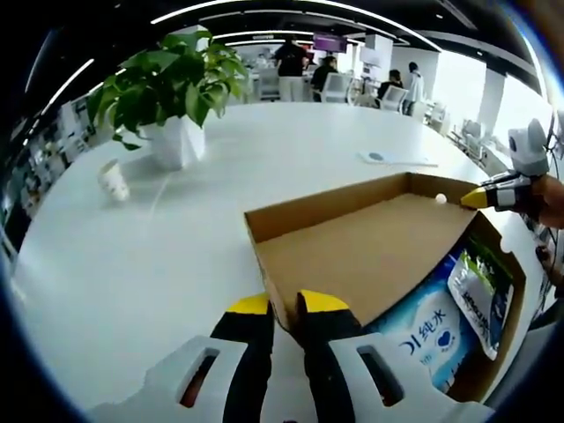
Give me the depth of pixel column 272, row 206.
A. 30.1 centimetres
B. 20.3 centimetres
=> B.
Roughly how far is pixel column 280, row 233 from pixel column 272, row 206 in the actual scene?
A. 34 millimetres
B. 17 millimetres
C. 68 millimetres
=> A.
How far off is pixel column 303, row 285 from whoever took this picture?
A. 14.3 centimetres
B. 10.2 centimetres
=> A.
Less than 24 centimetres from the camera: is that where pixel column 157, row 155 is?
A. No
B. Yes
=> A.
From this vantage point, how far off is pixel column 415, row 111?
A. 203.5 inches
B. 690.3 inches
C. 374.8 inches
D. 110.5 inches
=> D.
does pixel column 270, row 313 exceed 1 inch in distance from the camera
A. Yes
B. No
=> A.
